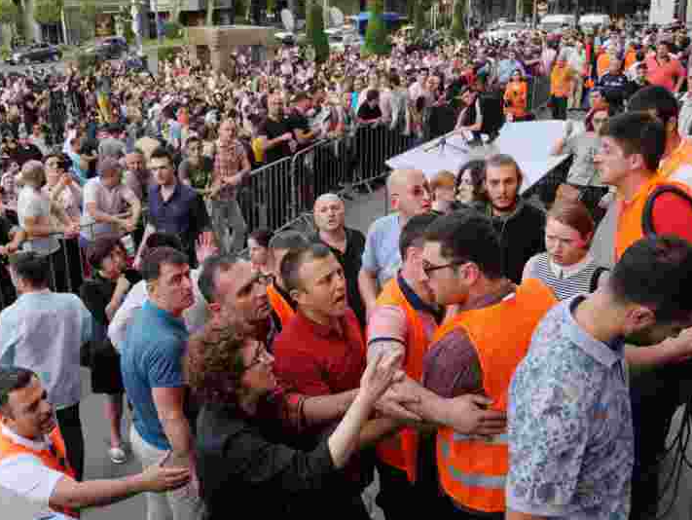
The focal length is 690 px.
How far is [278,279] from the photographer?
165 inches

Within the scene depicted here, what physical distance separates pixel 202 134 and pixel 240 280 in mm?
8400

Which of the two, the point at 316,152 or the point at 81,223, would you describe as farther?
the point at 316,152

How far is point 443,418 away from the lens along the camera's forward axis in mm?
2370

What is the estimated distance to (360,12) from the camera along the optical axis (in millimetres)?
70217

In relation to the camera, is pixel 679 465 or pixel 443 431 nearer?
pixel 443 431

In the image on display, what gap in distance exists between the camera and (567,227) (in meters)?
3.88

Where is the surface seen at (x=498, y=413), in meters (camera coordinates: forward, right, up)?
(2.36, 0.53, -0.53)

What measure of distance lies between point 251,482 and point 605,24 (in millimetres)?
38687

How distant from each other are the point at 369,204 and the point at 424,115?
2831mm

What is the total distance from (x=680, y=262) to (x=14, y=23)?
69.2 metres

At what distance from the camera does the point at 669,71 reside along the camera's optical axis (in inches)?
422

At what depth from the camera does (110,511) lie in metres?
4.49

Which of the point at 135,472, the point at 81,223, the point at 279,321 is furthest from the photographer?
the point at 81,223

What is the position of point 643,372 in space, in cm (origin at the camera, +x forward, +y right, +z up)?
(296, 130, -49)

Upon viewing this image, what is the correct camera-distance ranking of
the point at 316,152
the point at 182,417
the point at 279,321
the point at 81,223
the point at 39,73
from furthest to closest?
the point at 39,73, the point at 316,152, the point at 81,223, the point at 279,321, the point at 182,417

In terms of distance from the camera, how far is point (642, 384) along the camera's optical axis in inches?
118

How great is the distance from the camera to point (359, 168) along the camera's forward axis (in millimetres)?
12192

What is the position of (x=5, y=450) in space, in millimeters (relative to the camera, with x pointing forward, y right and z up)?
(3050, -1498, -837)

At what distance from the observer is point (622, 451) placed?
6.87 feet

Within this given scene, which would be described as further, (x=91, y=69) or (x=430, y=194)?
(x=91, y=69)

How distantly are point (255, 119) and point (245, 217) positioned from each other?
2831mm

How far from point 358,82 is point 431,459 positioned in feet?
42.8
